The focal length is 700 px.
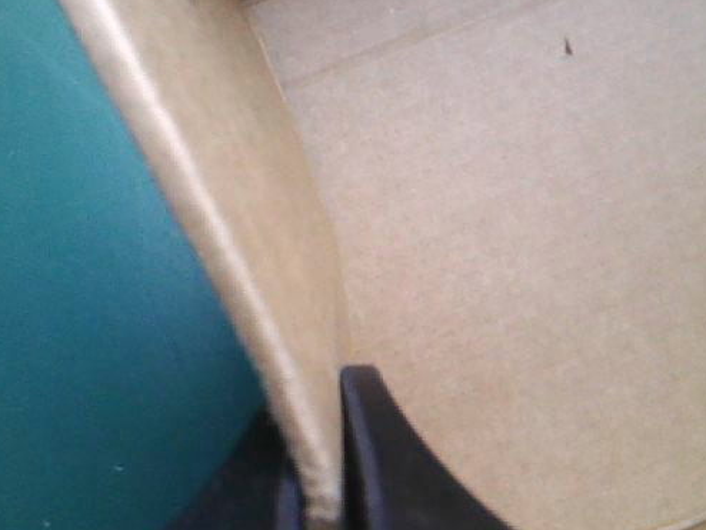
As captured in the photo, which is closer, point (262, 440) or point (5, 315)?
point (262, 440)

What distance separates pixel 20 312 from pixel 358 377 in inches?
7.18

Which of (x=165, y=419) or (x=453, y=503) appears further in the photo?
(x=165, y=419)

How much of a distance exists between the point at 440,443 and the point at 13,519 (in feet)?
0.504

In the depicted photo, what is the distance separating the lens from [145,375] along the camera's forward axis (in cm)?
25.3

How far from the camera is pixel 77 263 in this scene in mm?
253

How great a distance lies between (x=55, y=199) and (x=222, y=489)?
20.3 centimetres

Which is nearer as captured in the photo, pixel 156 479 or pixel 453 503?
pixel 453 503

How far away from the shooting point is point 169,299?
256 millimetres

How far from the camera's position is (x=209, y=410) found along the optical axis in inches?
10.01

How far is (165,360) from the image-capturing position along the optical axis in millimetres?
254

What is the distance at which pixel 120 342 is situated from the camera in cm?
25.3

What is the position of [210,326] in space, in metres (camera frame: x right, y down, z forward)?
(-0.052, 0.022, 0.257)

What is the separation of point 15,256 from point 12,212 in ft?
0.053

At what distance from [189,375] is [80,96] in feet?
0.365

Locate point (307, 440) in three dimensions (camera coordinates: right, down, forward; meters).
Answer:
(-0.006, 0.021, 0.087)

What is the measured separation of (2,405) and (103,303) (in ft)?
0.159

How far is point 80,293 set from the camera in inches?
9.94

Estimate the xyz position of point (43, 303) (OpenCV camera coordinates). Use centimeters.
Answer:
(-11.1, 1.4, 25.1)

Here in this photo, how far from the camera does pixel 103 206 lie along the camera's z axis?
25.6cm

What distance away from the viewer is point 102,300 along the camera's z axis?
0.253 meters
